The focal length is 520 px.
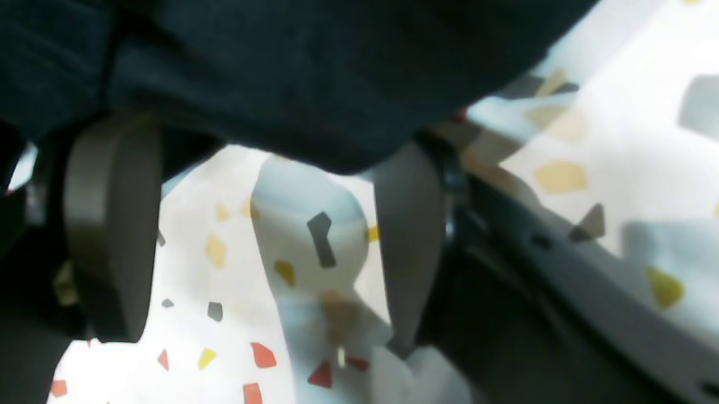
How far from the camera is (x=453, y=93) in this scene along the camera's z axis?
0.350 feet

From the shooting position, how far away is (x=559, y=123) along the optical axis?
0.387 ft

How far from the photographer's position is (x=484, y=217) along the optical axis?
85 mm

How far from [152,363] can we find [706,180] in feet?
0.536

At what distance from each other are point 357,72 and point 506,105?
1.21 inches

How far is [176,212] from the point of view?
162 mm

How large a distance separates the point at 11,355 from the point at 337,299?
0.088 m

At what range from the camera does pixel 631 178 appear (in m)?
0.115

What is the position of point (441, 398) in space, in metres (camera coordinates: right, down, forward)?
(0.020, 0.049, 0.137)

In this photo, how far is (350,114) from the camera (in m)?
0.106

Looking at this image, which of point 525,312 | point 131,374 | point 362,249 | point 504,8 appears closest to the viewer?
point 525,312

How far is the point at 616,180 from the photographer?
0.116 m

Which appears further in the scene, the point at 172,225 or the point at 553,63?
the point at 172,225

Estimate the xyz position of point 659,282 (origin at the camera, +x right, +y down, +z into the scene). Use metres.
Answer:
(0.058, 0.016, 0.116)

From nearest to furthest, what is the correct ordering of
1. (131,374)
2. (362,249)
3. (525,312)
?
(525,312) < (362,249) < (131,374)

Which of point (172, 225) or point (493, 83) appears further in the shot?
point (172, 225)

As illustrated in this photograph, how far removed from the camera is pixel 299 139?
4.22 inches

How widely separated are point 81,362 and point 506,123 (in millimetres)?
178

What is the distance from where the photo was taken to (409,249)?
0.324 ft

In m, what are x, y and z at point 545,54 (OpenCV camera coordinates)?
(0.035, -0.028, 0.109)

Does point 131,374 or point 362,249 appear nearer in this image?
point 362,249

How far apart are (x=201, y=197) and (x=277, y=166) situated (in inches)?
1.18

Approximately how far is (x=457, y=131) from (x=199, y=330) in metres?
0.106
